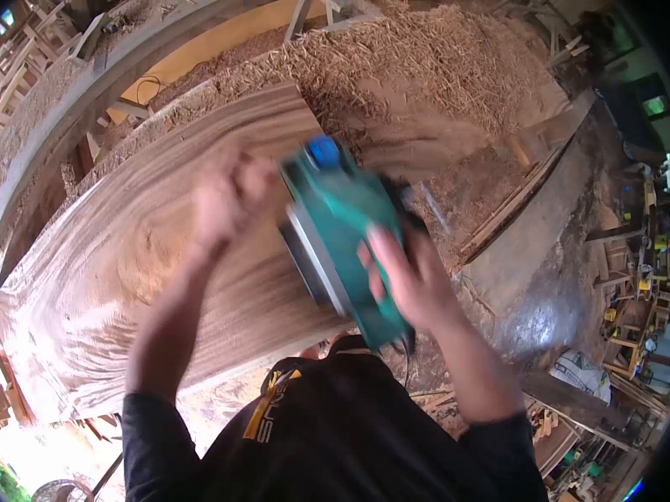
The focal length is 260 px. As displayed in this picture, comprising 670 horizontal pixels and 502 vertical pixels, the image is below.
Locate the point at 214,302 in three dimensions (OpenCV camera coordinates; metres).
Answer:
(-0.185, 0.080, 0.361)

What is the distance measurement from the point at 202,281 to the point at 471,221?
164.0cm

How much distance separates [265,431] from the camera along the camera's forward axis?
10.81 inches

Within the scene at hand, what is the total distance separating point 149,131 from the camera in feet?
1.276

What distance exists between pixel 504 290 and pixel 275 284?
1.745 metres

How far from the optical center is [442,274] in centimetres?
22.6

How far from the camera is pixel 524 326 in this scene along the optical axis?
1.607m

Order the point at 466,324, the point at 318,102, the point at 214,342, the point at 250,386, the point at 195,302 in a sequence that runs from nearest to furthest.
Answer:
the point at 466,324, the point at 195,302, the point at 214,342, the point at 318,102, the point at 250,386

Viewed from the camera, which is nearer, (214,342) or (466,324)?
(466,324)

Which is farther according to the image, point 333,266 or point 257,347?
point 257,347

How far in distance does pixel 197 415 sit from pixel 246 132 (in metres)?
1.628

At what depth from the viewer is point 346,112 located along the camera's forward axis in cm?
45.2

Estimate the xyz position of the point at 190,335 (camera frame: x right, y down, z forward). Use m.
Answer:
(-0.182, 0.107, 0.276)

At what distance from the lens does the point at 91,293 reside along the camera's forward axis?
1.042ft

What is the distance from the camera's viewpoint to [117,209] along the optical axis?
0.332m

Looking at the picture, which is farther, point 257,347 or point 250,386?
point 250,386

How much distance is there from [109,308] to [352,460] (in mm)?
465

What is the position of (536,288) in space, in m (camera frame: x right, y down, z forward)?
(1.700, 0.300, 1.647)

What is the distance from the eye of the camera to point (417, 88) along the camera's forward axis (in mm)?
478

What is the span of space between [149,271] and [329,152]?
0.340 m

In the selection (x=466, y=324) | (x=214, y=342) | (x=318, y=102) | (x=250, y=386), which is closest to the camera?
(x=466, y=324)

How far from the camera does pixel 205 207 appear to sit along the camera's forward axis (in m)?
0.288

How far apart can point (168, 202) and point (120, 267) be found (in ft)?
0.495
